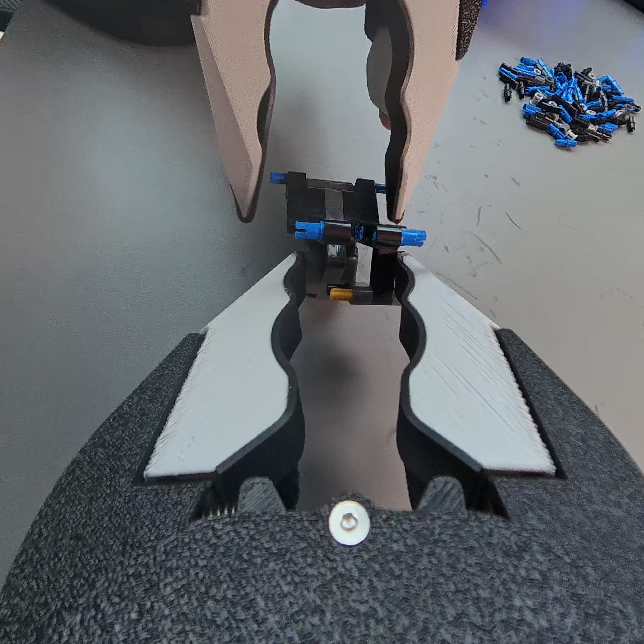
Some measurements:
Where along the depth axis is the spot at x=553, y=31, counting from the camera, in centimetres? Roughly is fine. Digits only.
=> 31
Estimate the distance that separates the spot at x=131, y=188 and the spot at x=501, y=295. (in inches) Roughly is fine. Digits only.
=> 8
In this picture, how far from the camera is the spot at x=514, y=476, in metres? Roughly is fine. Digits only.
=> 0.06
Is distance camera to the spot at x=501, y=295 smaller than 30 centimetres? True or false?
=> True.
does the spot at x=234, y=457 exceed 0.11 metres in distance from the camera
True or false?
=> False.
